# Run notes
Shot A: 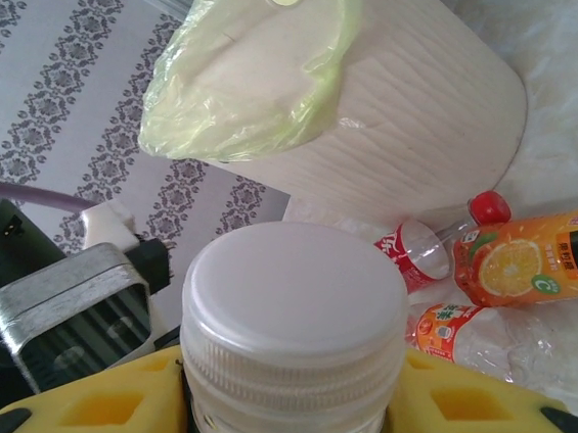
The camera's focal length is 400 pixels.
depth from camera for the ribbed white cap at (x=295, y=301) About 0.065 m
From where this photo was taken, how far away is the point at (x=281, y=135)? About 0.302 m
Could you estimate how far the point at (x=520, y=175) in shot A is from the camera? About 0.357 m
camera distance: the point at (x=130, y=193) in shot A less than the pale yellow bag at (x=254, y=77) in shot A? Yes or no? No
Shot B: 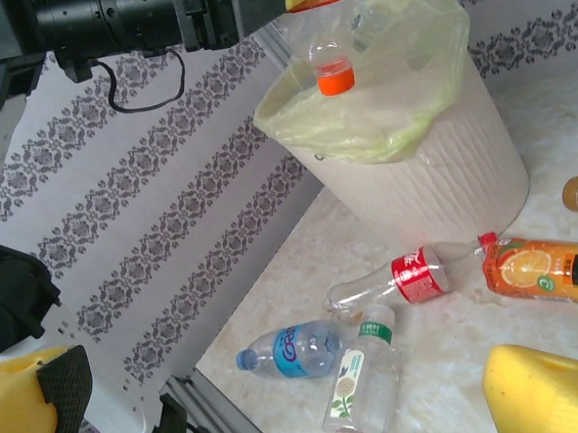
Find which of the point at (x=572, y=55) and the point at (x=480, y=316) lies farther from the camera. The point at (x=572, y=55)
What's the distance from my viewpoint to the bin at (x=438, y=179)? About 0.455 m
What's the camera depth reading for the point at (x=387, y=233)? About 0.549 m
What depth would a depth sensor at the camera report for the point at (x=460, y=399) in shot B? About 0.406 m
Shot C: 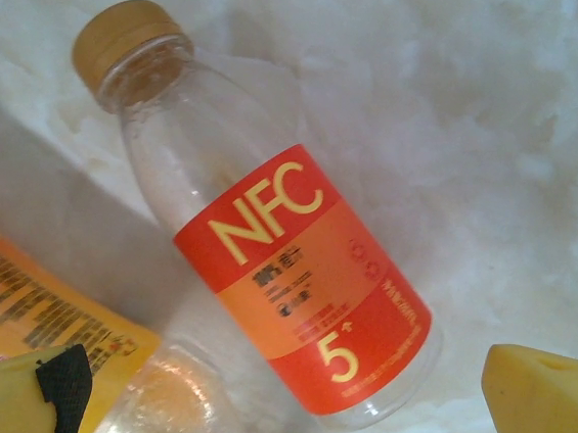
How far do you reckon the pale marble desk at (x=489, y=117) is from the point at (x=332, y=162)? About 0.077 m
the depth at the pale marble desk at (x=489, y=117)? About 0.186 m
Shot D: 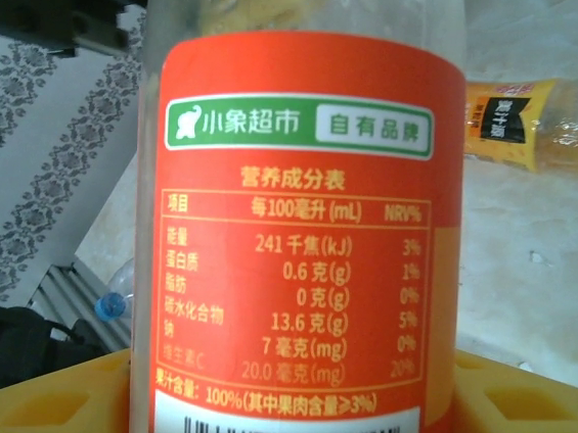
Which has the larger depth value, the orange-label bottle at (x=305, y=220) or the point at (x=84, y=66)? The point at (x=84, y=66)
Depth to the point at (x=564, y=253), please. About 0.260 m
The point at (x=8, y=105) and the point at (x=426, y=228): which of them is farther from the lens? The point at (x=8, y=105)
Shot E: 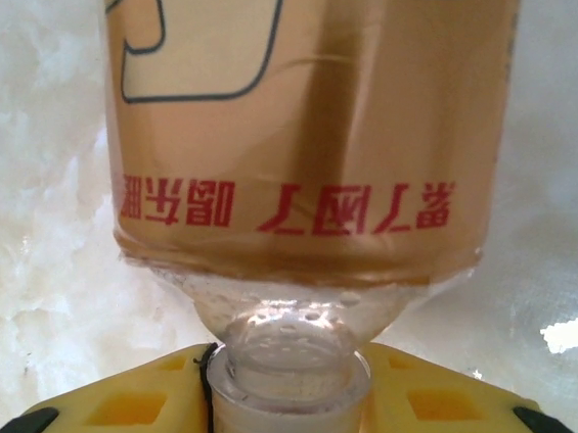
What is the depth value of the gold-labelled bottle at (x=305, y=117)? About 0.053 m
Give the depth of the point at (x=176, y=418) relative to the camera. About 0.061 m
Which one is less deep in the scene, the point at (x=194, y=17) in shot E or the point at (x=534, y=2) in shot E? The point at (x=194, y=17) in shot E
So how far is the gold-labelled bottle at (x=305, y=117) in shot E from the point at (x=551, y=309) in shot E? About 0.084 m
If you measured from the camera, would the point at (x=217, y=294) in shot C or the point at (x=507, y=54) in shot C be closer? The point at (x=217, y=294) in shot C
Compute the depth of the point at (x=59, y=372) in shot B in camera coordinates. About 0.082 m
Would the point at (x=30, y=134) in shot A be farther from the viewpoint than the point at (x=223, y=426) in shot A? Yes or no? Yes
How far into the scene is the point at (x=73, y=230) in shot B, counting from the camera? About 0.747 m
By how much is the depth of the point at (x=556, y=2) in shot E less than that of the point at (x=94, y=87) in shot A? 0.648 m
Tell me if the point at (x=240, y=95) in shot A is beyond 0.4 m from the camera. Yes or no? No
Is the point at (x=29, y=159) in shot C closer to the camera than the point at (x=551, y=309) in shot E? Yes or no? No
